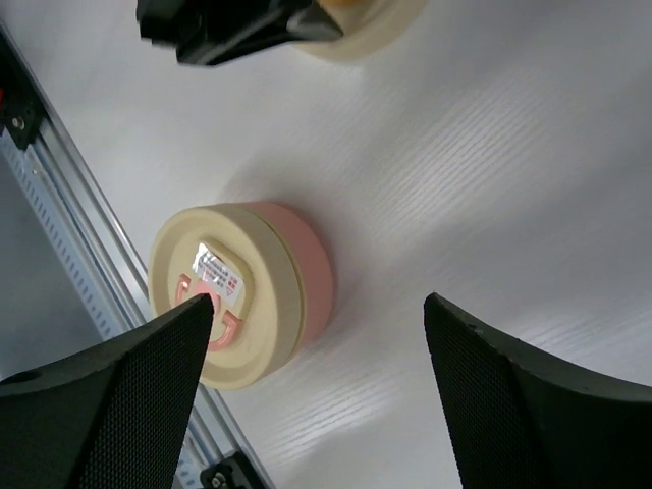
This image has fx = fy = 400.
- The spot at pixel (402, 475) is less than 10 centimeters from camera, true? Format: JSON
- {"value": false}
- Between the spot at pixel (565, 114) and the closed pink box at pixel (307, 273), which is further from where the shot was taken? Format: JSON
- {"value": "closed pink box at pixel (307, 273)"}
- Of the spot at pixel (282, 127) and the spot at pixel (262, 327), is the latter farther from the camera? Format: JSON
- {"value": false}
